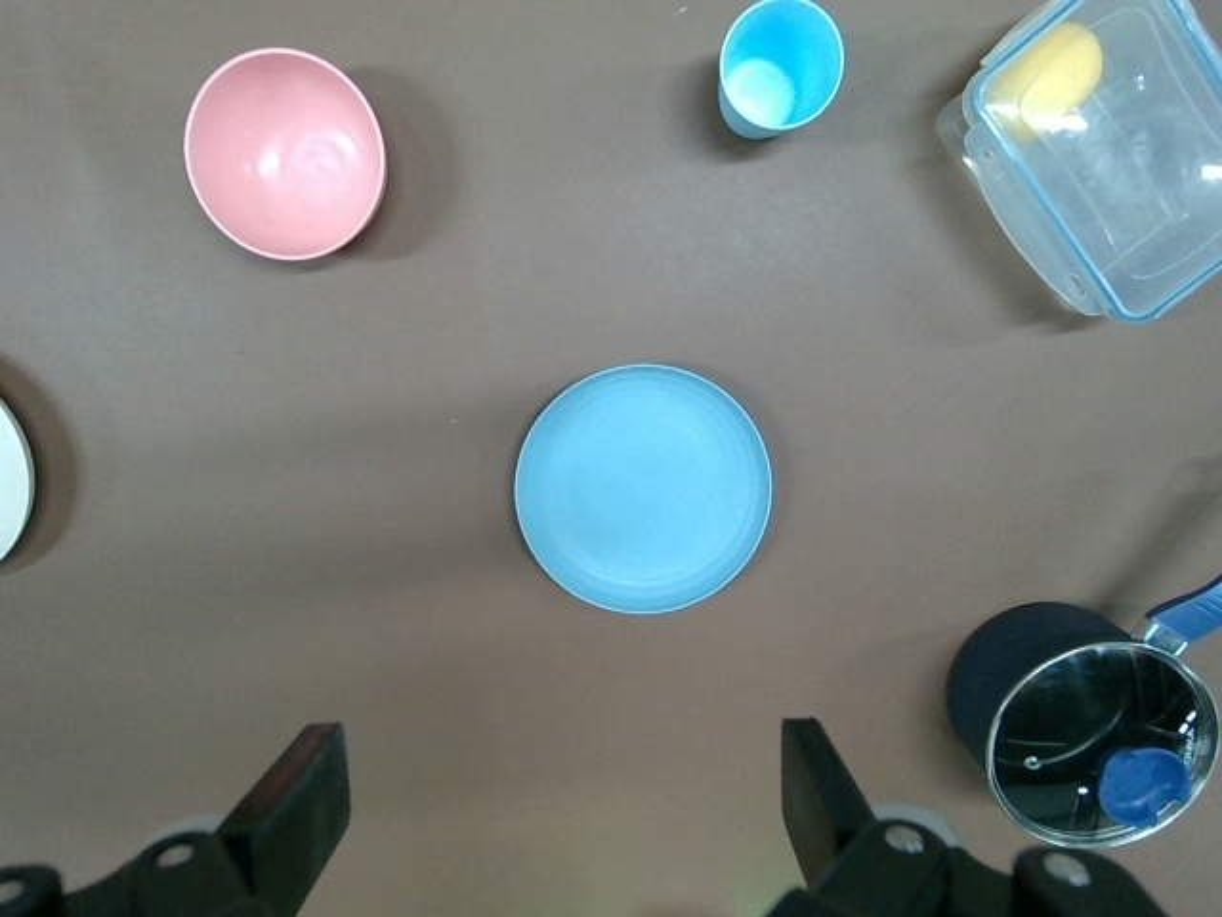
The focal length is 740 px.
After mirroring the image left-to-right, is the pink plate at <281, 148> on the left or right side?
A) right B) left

A

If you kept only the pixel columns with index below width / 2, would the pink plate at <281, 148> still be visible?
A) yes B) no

A

